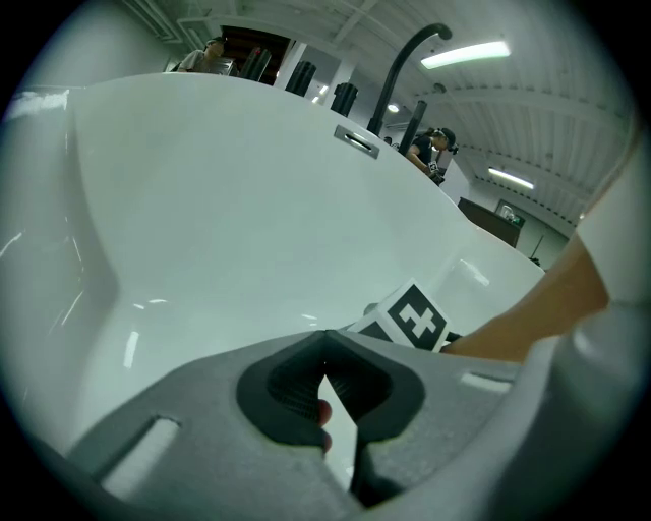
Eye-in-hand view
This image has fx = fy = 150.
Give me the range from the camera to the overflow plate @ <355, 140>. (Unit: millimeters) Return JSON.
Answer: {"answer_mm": 280}
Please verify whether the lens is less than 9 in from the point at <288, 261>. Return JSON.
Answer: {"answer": false}
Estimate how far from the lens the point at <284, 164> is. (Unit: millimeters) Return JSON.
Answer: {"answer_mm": 260}
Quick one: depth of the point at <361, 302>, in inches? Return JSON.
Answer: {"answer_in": 19.1}
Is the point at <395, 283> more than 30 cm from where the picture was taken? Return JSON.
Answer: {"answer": true}
